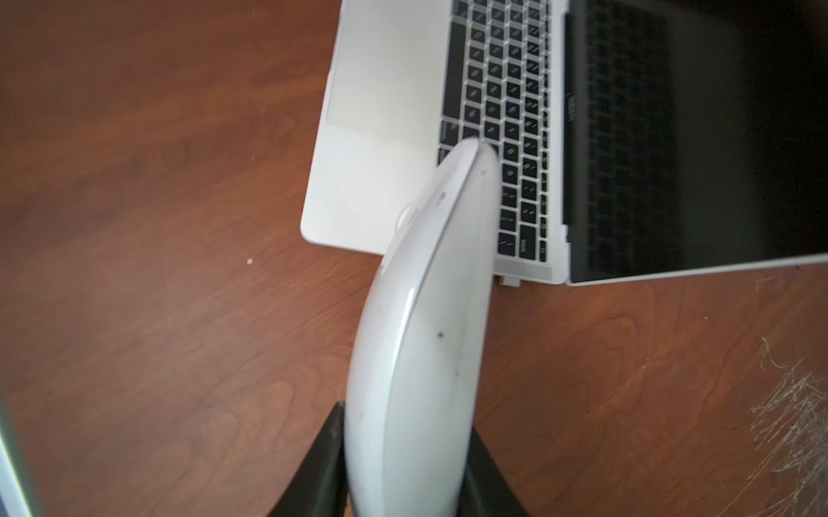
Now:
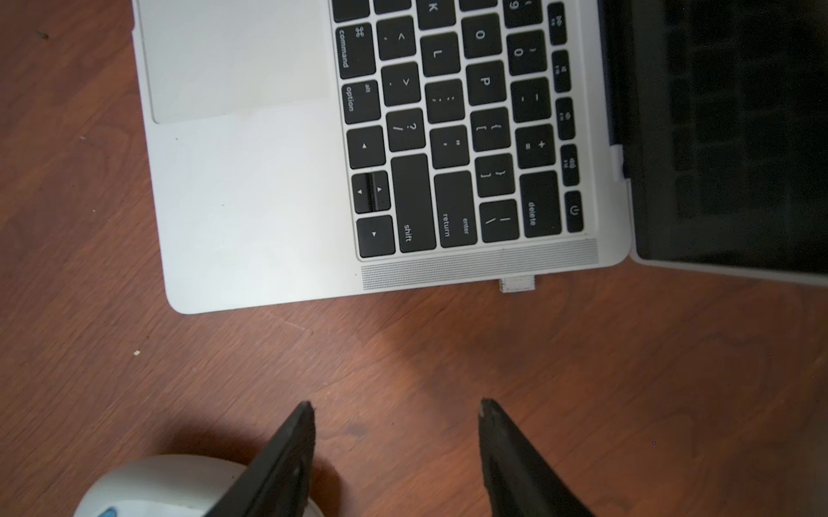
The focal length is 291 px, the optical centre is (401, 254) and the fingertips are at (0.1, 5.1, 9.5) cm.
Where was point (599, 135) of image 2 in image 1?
[557, 217]
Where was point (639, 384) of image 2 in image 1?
[563, 361]
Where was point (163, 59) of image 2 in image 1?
[342, 92]
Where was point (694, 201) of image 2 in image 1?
[597, 259]
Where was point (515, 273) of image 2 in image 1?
[511, 275]
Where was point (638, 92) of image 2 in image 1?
[576, 203]
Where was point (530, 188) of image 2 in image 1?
[523, 232]
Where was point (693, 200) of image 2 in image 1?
[596, 259]
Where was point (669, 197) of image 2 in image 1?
[586, 255]
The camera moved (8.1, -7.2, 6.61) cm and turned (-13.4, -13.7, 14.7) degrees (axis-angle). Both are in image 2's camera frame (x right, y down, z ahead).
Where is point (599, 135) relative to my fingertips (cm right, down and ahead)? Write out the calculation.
Same point in image 1: (557, 217)
Lens distortion: small
With the camera's turn undone = (557, 217) rotated by (13.4, 13.7, -14.7) degrees = (651, 69)
Parallax in y = 69 - 135 = -66 px
Pixels from centre = 69 - 254 = -185 px
Depth = (focal length * move down - pixels from centre * move ahead) / parallax = (291 * (-7.2) - (-185) * 6.61) / (-66) = (-2095.2 - (-1222.85)) / (-66) = -872.35 / (-66) = 13.2 cm
Right of the camera ≈ 9.0 cm
Down from the camera ≈ -5.1 cm
Offset = (right, down, depth) - fingertips = (9.0, -5.1, 13.2) - (0.1, 5.1, 9.5) = (8.9, -10.2, 3.7) cm
Between the fingers? no
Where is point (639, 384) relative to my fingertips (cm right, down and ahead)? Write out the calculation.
Same point in image 1: (563, 361)
Lens distortion: small
With the camera's turn undone = (563, 361) rotated by (13.4, 13.7, -14.7) degrees = (677, 242)
Parallax in y = 242 - 384 = -142 px
Pixels from centre = 242 - 254 = -12 px
Depth = (focal length * move down - pixels from centre * move ahead) / parallax = (291 * (-7.2) - (-12) * 6.61) / (-142) = (-2095.2 - (-79.32)) / (-142) = -2015.88 / (-142) = 14.2 cm
Right of the camera ≈ 11.7 cm
Down from the camera ≈ 5.9 cm
Offset = (right, down, depth) - fingertips = (11.7, 5.9, 14.2) - (0.1, 5.1, 9.5) = (11.6, 0.8, 4.7) cm
Between the fingers? no
